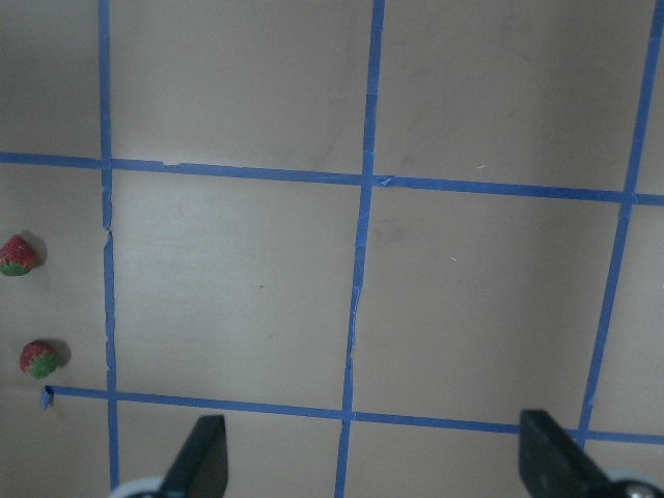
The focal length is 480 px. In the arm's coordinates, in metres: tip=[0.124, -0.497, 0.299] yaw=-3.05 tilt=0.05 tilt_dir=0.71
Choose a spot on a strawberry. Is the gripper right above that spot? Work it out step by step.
Strawberry: at (17, 254)
Going straight down, the gripper lands at: (362, 268)
Offset right in the picture ≈ -0.323 m
Offset up in the picture ≈ 0.023 m
Picture right, in the arm's axes = (cos(yaw), sin(yaw)) = (cos(-3.05), sin(-3.05)) = (-0.996, -0.091)
Picture up, in the arm's axes = (-sin(yaw), cos(yaw)) = (0.091, -0.996)
Move = offset right × picture right + offset up × picture up = -0.323 × (-0.996, -0.091) + 0.023 × (0.091, -0.996) = (0.324, 0.006) m
Target = tip + move = (0.124, -0.497) + (0.324, 0.006) = (0.448, -0.491) m
Distance to move = √(0.324² + 0.006²) = 0.324 m
Lined up (within 0.02 m)? 0.324 ≥ 0.02, so no
